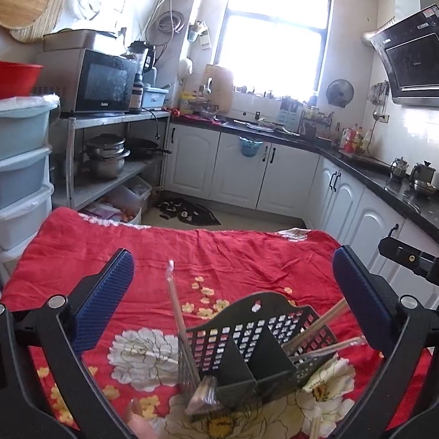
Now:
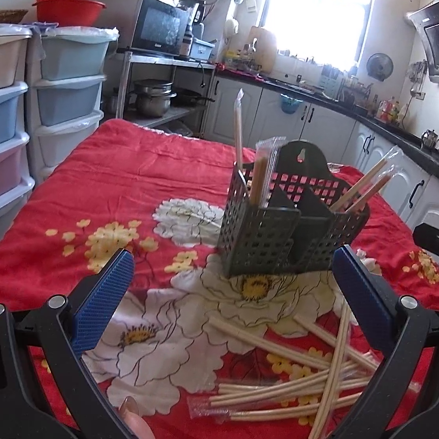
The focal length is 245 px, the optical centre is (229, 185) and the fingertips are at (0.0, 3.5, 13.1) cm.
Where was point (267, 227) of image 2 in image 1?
[221, 398]
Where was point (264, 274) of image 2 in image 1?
[229, 413]
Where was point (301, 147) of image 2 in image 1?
[255, 299]
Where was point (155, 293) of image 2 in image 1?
out of view
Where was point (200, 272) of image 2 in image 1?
[164, 423]
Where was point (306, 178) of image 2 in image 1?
[263, 321]
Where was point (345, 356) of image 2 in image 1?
out of view
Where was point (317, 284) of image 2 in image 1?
[285, 408]
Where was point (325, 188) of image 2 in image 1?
[287, 320]
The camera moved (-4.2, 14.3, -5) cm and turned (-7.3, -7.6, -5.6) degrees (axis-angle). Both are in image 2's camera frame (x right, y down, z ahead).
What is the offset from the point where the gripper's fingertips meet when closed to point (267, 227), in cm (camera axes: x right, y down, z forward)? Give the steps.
In image 1: (221, 398)
Lens distortion: too large to triangulate
Estimated depth ~ 25.5 cm
Right of the camera = (x - centre x) * depth / focal length = (267 - 229) * 25.5 / 245 = 4.0 cm
Down from the camera = (y - centre y) * depth / focal length = (227 - 185) * 25.5 / 245 = 4.4 cm
From the fingertips = (right, down, depth) - fingertips = (4.0, 4.4, 25.5) - (0.0, 3.5, 13.1) = (4.0, 0.9, 12.4) cm
Would closing now pinch that exact spot? no
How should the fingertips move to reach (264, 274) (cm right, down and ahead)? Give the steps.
In image 1: (229, 413)
Lens distortion: too large to triangulate
Estimated depth ~ 28.6 cm
Right of the camera ~ 4.4 cm
Down from the camera ~ 11.0 cm
From the fingertips = (right, down, depth) - fingertips = (4.4, 11.0, 28.6) - (0.0, 3.5, 13.1) = (4.4, 7.5, 15.5) cm
Would closing now pinch that exact spot? no
